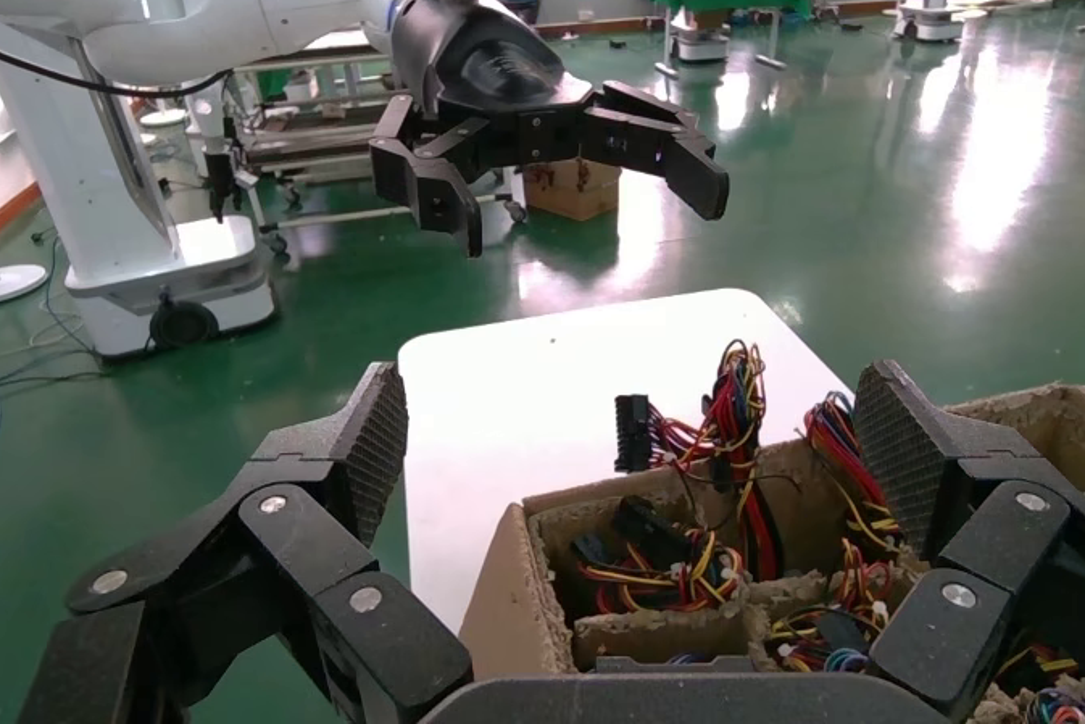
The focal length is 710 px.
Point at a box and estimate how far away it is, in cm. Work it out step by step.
Pixel: (568, 187)
Endpoints: (524, 189), (618, 189)
Span in pixels = 618 - 524 = 94 px
Actual span: about 43.2 cm
Depth = focal length * actual span / span in pixels = 710 * 43.2 / 94 = 326.3 cm
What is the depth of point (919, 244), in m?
2.757
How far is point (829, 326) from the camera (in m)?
2.301
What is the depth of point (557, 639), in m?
0.321
